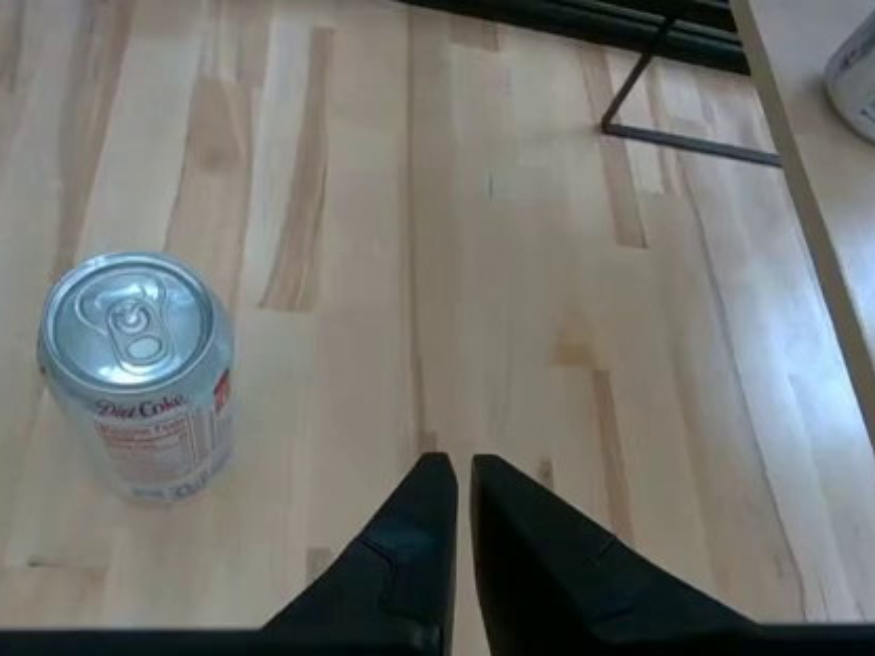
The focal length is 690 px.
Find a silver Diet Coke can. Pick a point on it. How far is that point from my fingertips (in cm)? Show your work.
Where the fingertips would meet: pixel (476, 486), depth: about 10.9 cm
Silver Diet Coke can: pixel (135, 329), depth: about 22.3 cm
Ahead = object depth - fingertip depth = 22.3 - 10.9 = 11.4 cm
Right of the fingertips: about -10.0 cm
Down from the fingertips: about -3.2 cm
Straight-line distance = sqrt(ahead^2 + right^2 + down^2) = sqrt(11.4^2 + (-10.0)^2 + (-3.2)^2) = 15.5 cm
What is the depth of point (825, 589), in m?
0.379
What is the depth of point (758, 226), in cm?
49.8
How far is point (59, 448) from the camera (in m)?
0.317
